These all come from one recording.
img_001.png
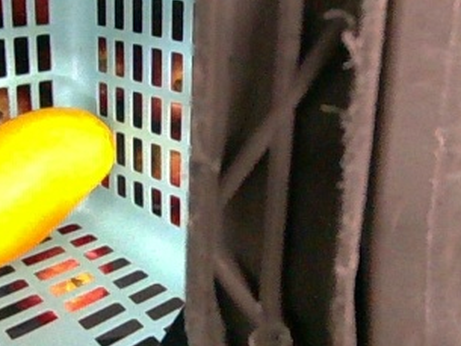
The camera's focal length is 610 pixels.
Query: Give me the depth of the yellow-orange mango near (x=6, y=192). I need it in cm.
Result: 29.5cm
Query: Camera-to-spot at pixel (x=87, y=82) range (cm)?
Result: 34.9cm
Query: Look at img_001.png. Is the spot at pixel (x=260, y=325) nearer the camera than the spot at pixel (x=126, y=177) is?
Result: Yes
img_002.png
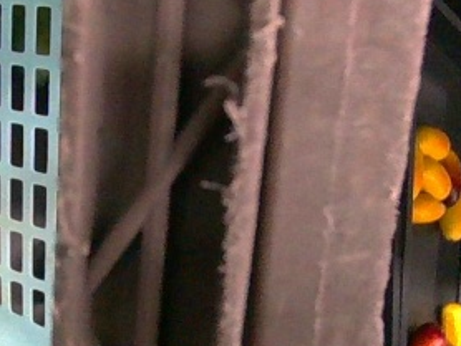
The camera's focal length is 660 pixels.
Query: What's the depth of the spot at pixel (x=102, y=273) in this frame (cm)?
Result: 7.2cm
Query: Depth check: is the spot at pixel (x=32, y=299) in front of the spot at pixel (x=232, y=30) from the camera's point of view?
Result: No
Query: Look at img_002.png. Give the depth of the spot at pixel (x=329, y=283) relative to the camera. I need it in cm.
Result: 7.5cm
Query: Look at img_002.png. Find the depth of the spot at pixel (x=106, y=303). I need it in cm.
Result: 7.5cm
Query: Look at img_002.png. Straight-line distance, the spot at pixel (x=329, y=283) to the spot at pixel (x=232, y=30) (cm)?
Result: 3.0cm
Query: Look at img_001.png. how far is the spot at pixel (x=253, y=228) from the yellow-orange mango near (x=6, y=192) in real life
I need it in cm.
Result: 24.4cm
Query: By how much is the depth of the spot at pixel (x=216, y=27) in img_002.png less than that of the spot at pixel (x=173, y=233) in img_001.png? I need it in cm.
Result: 25.7cm
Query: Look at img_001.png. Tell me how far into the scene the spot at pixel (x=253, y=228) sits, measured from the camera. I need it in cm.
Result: 7.7cm
